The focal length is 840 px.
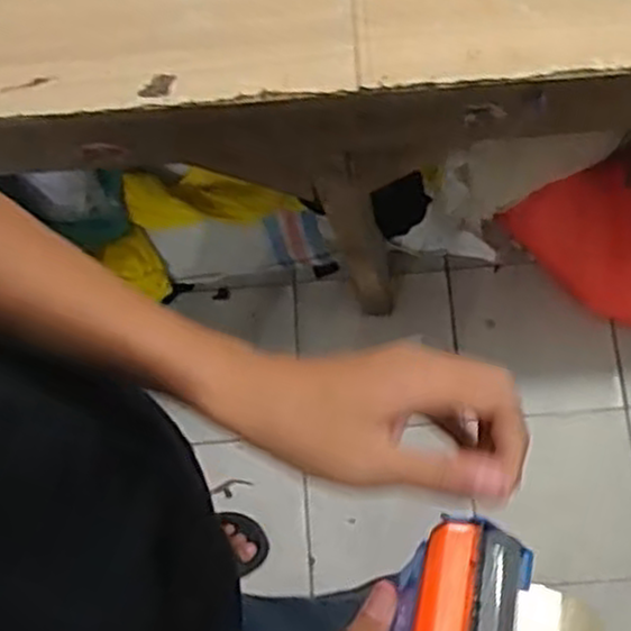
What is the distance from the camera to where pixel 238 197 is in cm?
133.0

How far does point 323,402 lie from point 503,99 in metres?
0.544

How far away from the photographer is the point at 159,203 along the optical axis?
1.377 meters

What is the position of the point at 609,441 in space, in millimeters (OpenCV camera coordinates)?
(541, 233, 1520)

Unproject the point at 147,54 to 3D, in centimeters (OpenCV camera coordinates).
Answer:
(-17.0, -26.6, 86.0)

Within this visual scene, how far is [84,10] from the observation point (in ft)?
2.911

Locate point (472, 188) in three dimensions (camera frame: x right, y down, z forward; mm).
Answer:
(246, -200, 1300)

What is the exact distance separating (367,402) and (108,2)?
649mm

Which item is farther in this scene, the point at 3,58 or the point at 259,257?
the point at 259,257

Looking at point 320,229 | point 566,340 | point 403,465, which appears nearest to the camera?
point 403,465

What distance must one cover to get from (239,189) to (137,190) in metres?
0.177

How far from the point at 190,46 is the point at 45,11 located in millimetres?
163

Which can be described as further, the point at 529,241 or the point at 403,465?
the point at 529,241

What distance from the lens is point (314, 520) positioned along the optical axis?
1503mm

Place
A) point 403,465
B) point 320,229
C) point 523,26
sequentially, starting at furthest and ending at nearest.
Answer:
point 320,229 → point 523,26 → point 403,465

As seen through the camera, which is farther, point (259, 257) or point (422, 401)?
point (259, 257)

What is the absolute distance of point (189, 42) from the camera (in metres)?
0.859

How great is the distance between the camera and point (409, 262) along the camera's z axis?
1.543 metres

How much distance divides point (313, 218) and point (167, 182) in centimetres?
24.4

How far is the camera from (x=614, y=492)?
1496mm

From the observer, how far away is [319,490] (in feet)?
4.942

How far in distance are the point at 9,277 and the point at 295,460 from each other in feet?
0.575

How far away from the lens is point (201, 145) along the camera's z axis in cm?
89.7
